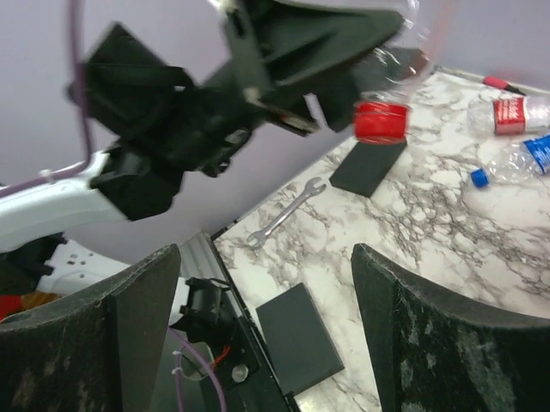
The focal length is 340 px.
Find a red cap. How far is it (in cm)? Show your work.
Pixel: (381, 122)
Opposite edges: (354, 121), (405, 125)
Apparent span = √((405 - 354)² + (125 - 121)²) = 51 px
Physical span ≈ 3.0 cm
Distance = focal length × physical span / apparent span = 340 × 3.0 / 51 = 20.0 cm
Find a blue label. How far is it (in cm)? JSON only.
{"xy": [537, 146], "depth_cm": 54.6}
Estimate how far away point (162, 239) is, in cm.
81.6
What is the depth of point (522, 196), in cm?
55.2
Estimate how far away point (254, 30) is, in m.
0.211
